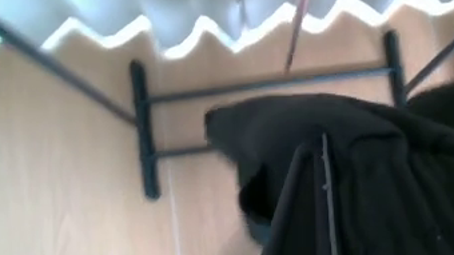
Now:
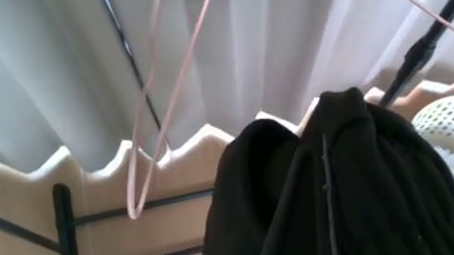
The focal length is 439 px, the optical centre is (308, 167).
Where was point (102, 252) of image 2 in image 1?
[175, 133]
